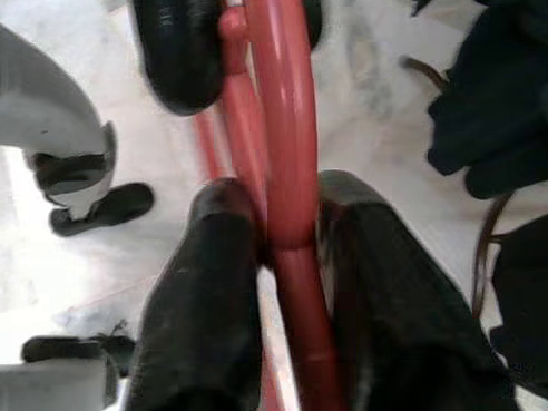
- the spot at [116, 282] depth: 30.3 inches
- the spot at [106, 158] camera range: 18.9 inches
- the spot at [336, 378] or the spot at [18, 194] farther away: the spot at [18, 194]
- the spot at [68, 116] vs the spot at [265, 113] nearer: the spot at [265, 113]
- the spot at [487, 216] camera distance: 29.4 inches
